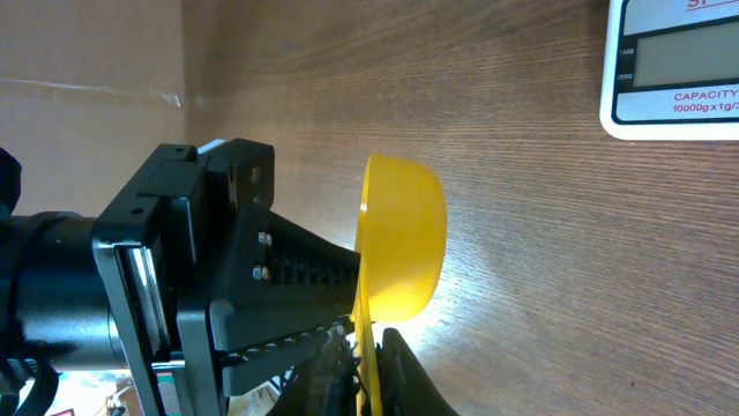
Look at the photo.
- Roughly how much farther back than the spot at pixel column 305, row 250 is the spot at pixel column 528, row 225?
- 7.2cm
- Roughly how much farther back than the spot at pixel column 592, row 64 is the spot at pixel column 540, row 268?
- 2.9cm
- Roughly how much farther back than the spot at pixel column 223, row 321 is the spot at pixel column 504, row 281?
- 12.8cm
